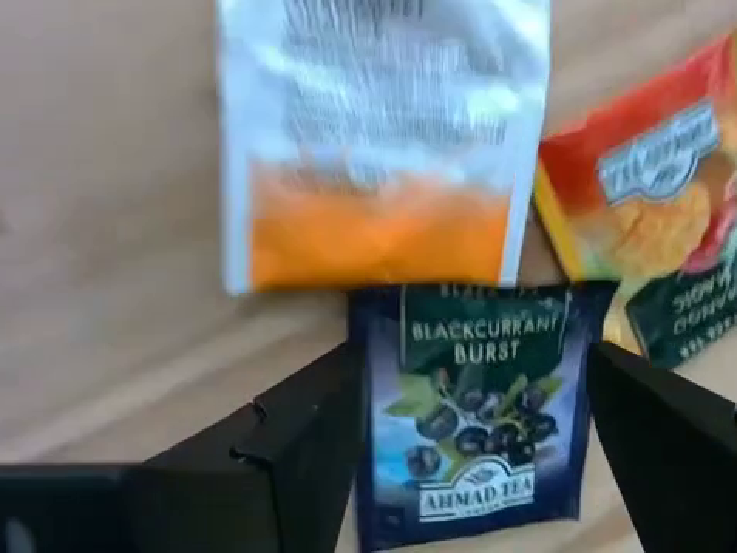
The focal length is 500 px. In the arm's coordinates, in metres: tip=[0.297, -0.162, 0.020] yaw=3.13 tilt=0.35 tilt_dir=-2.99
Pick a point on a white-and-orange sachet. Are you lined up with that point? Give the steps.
White-and-orange sachet: pixel (379, 138)
Spot straight below the gripper: (468, 344)
Error right in the image ≈ -0.020 m
Error up in the image ≈ 0.048 m
Image right, in the arm's axes = (cos(yaw), sin(yaw)) = (cos(3.13), sin(3.13)) = (-1.000, 0.012)
Image up, in the arm's axes = (-sin(yaw), cos(yaw)) = (-0.012, -1.000)
Move = error right * image right + error up * image up = -0.020 * (-1.000, 0.012) + 0.048 * (-0.012, -1.000) = (0.019, -0.048) m
Goal = tip + move = (0.297, -0.162) + (0.019, -0.048) = (0.316, -0.210) m
Length of the move = sqrt(0.019^2 + (-0.048)^2) = 0.052 m
Lined up (within 0.02 m)? 0.052 >= 0.02, so no
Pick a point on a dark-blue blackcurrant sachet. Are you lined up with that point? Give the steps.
Dark-blue blackcurrant sachet: pixel (473, 405)
Spot straight below the gripper: (468, 344)
Error right in the image ≈ 0.001 m
Error up in the image ≈ -0.017 m
Image right, in the arm's axes = (cos(yaw), sin(yaw)) = (cos(3.13), sin(3.13)) = (-1.000, 0.012)
Image up, in the arm's axes = (-sin(yaw), cos(yaw)) = (-0.012, -1.000)
Move = error right * image right + error up * image up = 0.001 * (-1.000, 0.012) + (-0.017) * (-0.012, -1.000) = (-0.001, 0.017) m
Goal = tip + move = (0.297, -0.162) + (-0.001, 0.017) = (0.296, -0.145) m
Length of the move = sqrt((-0.001)^2 + 0.017^2) = 0.017 m
Lined up (within 0.02 m)? 0.017 < 0.02, so yes
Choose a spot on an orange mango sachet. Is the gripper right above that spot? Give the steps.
Orange mango sachet: pixel (671, 200)
Spot straight below the gripper: (468, 344)
Error right in the image ≈ 0.053 m
Error up in the image ≈ 0.033 m
Image right, in the arm's axes = (cos(yaw), sin(yaw)) = (cos(3.13), sin(3.13)) = (-1.000, 0.012)
Image up, in the arm's axes = (-sin(yaw), cos(yaw)) = (-0.012, -1.000)
Move = error right * image right + error up * image up = 0.053 * (-1.000, 0.012) + 0.033 * (-0.012, -1.000) = (-0.053, -0.032) m
Goal = tip + move = (0.297, -0.162) + (-0.053, -0.032) = (0.244, -0.194) m
Length of the move = sqrt((-0.053)^2 + (-0.032)^2) = 0.062 m
Lined up (within 0.02 m)? 0.062 >= 0.02, so no
